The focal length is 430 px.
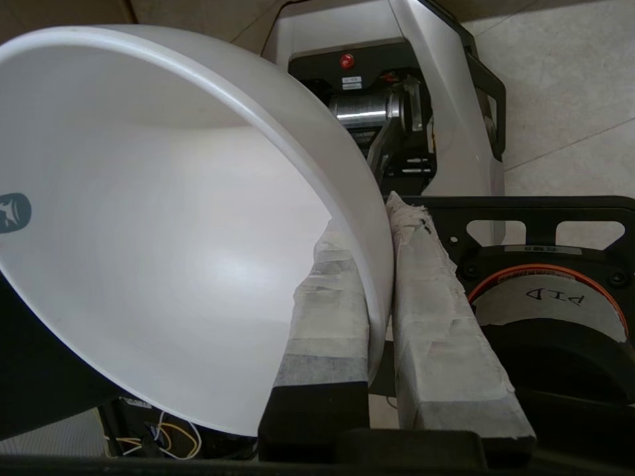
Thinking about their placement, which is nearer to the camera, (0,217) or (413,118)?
(0,217)

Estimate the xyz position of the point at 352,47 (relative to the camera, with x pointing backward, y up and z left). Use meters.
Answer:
(-0.844, 0.379, -0.071)

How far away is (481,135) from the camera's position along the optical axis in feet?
2.784

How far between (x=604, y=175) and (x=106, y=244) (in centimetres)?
116.0

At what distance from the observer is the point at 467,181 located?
0.883 meters

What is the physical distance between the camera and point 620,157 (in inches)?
38.44

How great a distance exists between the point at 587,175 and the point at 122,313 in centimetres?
114.9

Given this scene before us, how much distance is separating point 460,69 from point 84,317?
0.809m

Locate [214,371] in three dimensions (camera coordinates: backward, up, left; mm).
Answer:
(-194, -60, 46)

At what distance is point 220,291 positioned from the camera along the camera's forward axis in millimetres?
203

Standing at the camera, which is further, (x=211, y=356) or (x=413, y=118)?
(x=413, y=118)

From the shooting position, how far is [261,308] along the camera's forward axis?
0.199m

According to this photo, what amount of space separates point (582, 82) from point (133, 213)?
106.2cm

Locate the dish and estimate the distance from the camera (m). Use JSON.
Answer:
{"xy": [147, 232], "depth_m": 0.194}

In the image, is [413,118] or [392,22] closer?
[392,22]

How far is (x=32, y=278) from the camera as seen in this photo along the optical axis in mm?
175

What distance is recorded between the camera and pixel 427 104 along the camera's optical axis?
88.8 cm

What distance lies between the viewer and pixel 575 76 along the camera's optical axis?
3.041 feet
